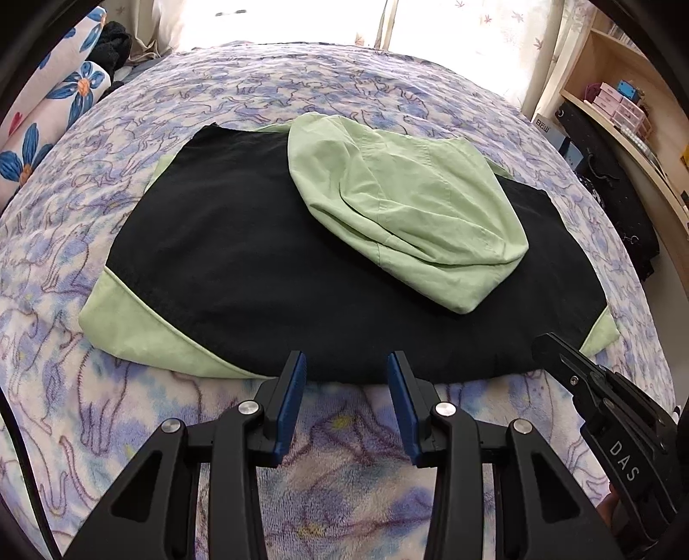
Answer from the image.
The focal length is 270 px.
Does the bed at (302, 487) lie farther from the camera than the green hood at (405, 207)? Answer: Nope.
Compute the depth of the spot at pixel (181, 346) in camera coordinates. Measure in metres. No need to be exact. Tell me briefly. Answer: About 0.14 m.
If you stretched a string from the green hood at (405, 207) straight to the spot at pixel (181, 346), how long would it be (metres)? No need to be exact. Tell me briefly. Answer: They're about 0.18 m apart.
I need the actual distance from the bed at (302, 487) to the jacket at (267, 276), not the on-screen one. Measure in metres. No need to be exact. Tell me briefly. Answer: Estimated: 0.14 m.
If you measured straight from the spot at pixel (364, 160) to the spot at pixel (416, 348) with a ruler, what would you get (metres)? No need to be exact. Tell me briefly. Answer: Roughly 0.20 m.
Distance from camera: which is greater, the spot at pixel (364, 160) or the jacket at (267, 276)? Tell me briefly. Answer: It's the spot at pixel (364, 160).
Looking at this photo, what's the depth of the spot at pixel (270, 471) (metres)? No need to be exact. Tell me briefly. Answer: 0.12 m, roughly.
is the spot at pixel (416, 348) nearer to camera compared to the spot at pixel (418, 145) Answer: Yep.
